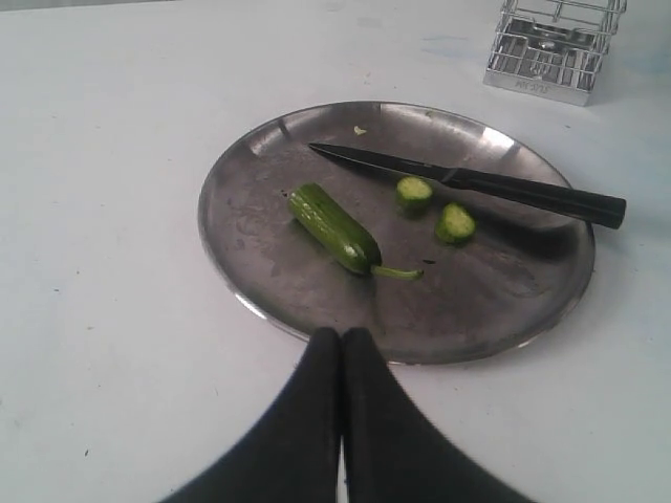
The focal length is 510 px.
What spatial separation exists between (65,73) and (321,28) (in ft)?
0.923

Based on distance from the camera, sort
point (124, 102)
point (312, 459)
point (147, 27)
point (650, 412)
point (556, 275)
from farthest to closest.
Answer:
1. point (147, 27)
2. point (124, 102)
3. point (556, 275)
4. point (650, 412)
5. point (312, 459)

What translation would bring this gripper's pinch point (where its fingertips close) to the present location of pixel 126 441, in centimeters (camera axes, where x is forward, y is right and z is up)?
(11.2, -9.4, -6.3)

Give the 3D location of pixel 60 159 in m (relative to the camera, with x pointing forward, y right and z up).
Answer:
(0.391, -0.205, 0.052)

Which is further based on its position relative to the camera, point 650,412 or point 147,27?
point 147,27

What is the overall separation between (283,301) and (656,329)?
213mm

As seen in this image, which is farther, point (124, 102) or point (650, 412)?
point (124, 102)

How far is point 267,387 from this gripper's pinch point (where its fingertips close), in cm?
14.7

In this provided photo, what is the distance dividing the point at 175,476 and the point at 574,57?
54.9 centimetres

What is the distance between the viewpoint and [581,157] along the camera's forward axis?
429 mm

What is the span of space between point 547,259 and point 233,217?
0.204 m

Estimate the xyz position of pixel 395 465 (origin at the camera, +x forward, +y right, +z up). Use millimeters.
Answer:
(67, 8, -30)

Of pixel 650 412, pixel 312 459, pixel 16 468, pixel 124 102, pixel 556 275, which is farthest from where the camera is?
pixel 124 102

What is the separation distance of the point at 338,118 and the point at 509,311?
0.219m

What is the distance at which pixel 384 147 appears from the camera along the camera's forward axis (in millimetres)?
418

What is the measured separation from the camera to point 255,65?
1.739 ft

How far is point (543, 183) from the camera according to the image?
1.146 feet

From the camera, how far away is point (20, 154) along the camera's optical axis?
394mm

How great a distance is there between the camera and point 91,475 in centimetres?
22.0

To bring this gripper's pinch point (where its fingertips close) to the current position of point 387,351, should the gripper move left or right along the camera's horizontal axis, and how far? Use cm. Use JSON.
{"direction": "right", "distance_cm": 2.7}

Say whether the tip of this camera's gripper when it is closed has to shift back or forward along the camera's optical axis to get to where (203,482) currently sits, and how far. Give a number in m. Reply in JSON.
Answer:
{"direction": "back", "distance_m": 0.057}

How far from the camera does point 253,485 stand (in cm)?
6.2

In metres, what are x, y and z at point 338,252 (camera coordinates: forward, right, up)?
(0.310, 0.003, -0.014)

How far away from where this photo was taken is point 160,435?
0.769ft

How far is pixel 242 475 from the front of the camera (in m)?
0.064

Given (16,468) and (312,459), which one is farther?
(16,468)
